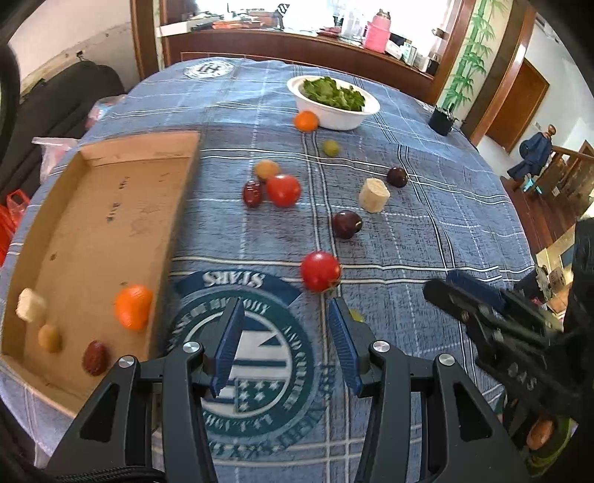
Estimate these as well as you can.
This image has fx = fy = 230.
Question: I want to know how far the dark plum near (346,223) is from the camera. In centimeters, please. A rough figure will do.
Answer: 21 centimeters

Question: From where this photo was taken, how far away is the worktop near (427,230) (centimeters)? A rough figure will do.
Answer: 24 centimeters

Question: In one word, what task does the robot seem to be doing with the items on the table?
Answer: Sorting

Question: Okay, how far behind the cardboard tray near (178,208) does the cut pale chunk near (374,194) sit (centimeters)? A rough figure will do.
Answer: 4 centimeters

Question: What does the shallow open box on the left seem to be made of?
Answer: Brown cardboard

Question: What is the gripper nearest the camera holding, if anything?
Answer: It isn't holding anything; its jaws are open and empty.

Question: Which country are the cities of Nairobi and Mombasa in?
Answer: Kenya

